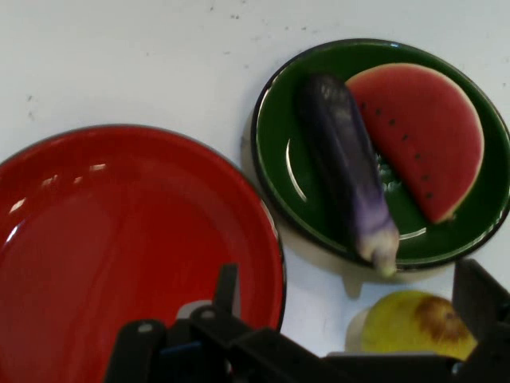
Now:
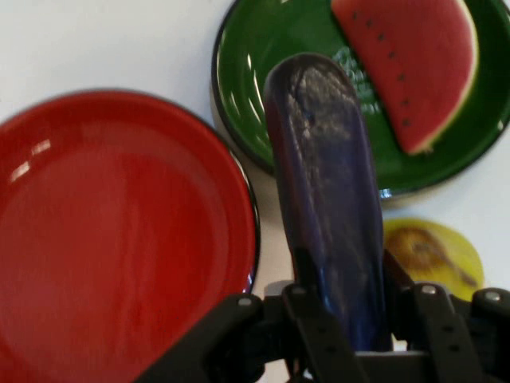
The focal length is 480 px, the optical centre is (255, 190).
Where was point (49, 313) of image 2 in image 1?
[58, 337]
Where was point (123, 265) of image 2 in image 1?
[142, 298]
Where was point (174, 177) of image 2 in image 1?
[201, 220]
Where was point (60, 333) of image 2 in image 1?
[67, 359]
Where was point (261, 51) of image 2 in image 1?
[292, 122]
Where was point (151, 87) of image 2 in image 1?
[185, 135]
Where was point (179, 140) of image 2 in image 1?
[214, 186]
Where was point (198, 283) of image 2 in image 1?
hidden
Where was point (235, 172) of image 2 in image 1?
[267, 223]
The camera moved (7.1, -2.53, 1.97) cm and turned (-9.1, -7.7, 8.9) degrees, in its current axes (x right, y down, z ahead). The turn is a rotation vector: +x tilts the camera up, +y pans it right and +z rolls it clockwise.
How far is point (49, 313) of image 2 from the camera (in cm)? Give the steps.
Match in image 1: (58, 337)
Lens distortion: small
Without the rotation = (58, 337) rotated by (9.1, 7.7, -8.9) degrees = (153, 274)
Disparity in x = 153 - 49 = 104 px
Pixels from centre = 153 - 255 = -102 px
Depth = (focal length × move right - pixels from centre × move ahead) / disparity = (480 × 7.1 - (-102) × 1.97) / 104 = (3408 - (-200.94)) / 104 = 3608.94 / 104 = 34.7 cm
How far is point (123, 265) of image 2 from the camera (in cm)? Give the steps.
Match in image 1: (142, 298)
Lens distortion: small
Without the rotation = (142, 298) rotated by (9.1, 7.7, -8.9) degrees = (222, 229)
Disparity in x = 222 - 123 = 99 px
Pixels from centre = 222 - 255 = -33 px
Depth = (focal length × move right - pixels from centre × move ahead) / disparity = (480 × 7.1 - (-33) × 1.97) / 99 = (3408 - (-65.01)) / 99 = 3473.01 / 99 = 35.1 cm
